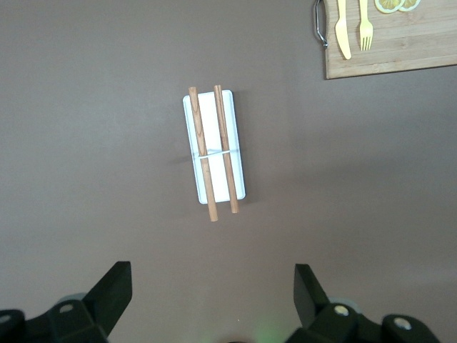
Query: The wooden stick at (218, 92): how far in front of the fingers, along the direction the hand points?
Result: Something like 344 millimeters.
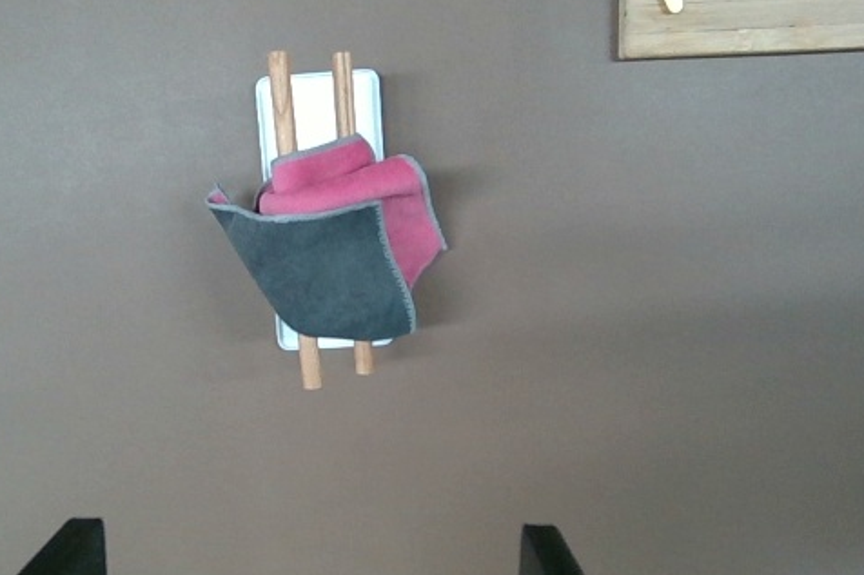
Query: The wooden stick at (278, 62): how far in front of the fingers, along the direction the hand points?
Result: Something like 334 millimeters.
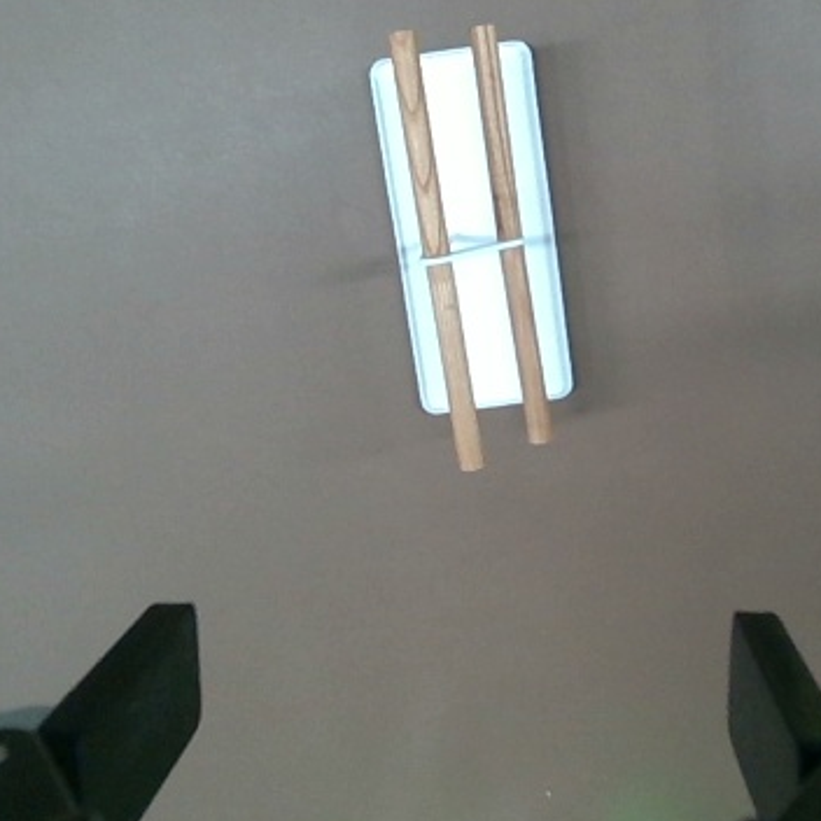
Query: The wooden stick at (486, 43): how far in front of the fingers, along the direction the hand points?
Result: Something like 343 millimeters.
